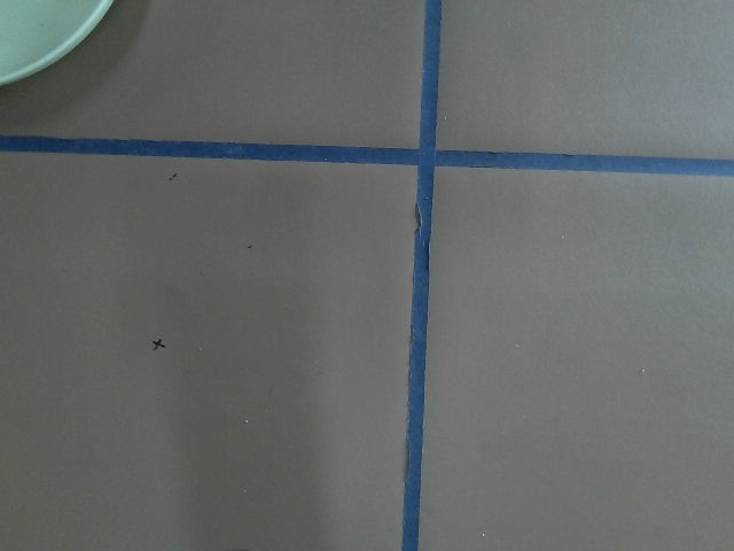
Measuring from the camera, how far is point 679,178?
333 mm

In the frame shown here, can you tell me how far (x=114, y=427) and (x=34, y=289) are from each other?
102mm

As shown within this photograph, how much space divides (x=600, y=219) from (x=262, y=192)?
0.214m

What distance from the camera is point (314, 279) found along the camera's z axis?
0.337 meters

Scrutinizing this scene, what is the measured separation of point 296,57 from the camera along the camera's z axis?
0.330 m

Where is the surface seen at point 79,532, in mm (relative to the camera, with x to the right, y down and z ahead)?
(-189, 169, 345)

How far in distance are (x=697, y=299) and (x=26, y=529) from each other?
0.459m

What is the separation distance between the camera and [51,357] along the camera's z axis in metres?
0.340

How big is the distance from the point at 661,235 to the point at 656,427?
0.123 m

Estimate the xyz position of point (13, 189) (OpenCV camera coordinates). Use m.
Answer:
(-0.225, -0.053, 0.335)

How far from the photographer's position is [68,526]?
34.5 centimetres

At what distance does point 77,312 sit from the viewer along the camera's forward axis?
33.9 centimetres

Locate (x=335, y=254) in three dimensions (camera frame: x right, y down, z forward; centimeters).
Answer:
(-2.1, -1.2, 33.6)

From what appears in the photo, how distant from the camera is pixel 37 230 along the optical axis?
336mm

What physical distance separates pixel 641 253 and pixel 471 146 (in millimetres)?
127

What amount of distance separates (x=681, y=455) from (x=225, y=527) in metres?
0.299

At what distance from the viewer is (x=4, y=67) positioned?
0.309m

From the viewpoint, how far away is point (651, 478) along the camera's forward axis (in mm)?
341

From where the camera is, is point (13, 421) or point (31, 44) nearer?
point (31, 44)
